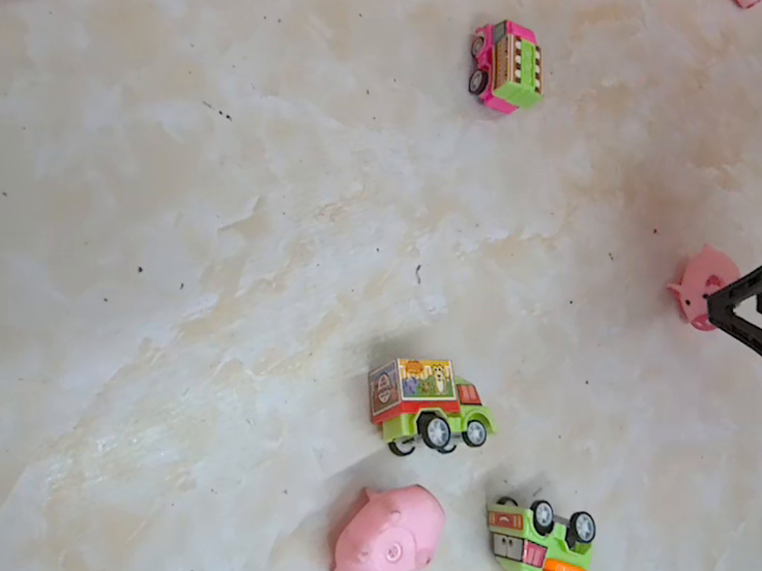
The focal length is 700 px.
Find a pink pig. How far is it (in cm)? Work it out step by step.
Location: (388, 539)
Opposite edges: (350, 521), (430, 557)
Span in the image = √((430 − 350)² + (557 − 521)²) = 88 px
Real span ≈ 3.5 cm
Depth = focal length × real span ÷ span in the image = 700 × 3.5 ÷ 88 = 27.8 cm
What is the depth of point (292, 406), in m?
0.302
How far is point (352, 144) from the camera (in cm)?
35.0
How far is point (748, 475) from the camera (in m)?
0.415
